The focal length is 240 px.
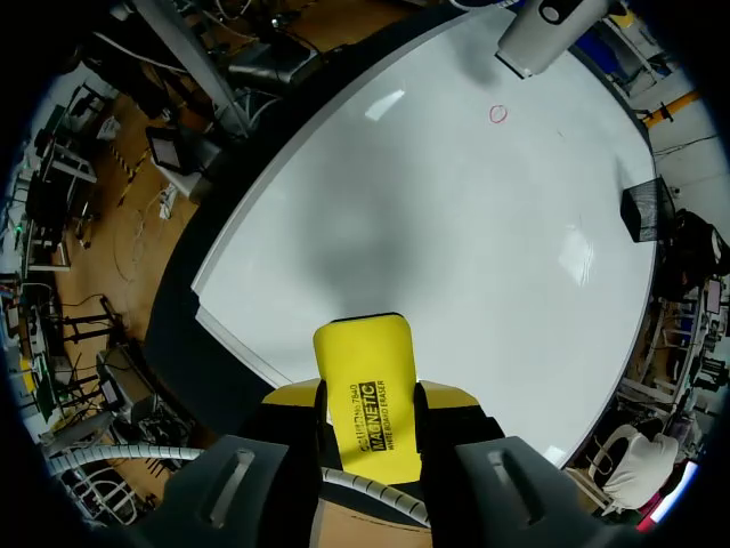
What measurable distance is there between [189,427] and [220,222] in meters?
1.544

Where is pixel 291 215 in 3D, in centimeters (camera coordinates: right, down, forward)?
(-7.1, -5.8, 20.3)

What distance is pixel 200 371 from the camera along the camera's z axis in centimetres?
20.5

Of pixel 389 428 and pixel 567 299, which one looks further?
pixel 567 299

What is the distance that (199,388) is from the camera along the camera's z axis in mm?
206

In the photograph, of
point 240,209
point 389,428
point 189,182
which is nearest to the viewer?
point 389,428

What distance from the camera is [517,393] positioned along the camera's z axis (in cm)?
20.5

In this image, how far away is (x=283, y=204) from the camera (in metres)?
0.203

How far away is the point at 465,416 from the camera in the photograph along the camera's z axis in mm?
71

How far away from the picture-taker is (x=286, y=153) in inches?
8.01

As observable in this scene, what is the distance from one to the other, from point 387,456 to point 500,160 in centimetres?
27.3

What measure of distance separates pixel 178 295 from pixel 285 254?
0.144 m

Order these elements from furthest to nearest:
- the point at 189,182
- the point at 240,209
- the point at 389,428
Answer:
the point at 189,182 > the point at 240,209 > the point at 389,428

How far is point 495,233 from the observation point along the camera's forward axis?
20.6 centimetres

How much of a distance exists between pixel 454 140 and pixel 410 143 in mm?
48

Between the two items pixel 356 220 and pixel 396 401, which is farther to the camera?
pixel 356 220

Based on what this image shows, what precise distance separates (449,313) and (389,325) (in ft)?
0.391

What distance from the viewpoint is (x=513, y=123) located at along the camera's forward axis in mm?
207

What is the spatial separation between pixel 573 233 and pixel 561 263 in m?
0.046

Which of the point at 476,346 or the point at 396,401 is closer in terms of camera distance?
the point at 396,401

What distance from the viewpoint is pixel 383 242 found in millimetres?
204

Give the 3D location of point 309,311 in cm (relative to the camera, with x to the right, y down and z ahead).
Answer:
(-5.3, 2.7, 20.3)

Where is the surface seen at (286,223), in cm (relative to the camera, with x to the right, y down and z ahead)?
(-7.5, -5.0, 20.3)
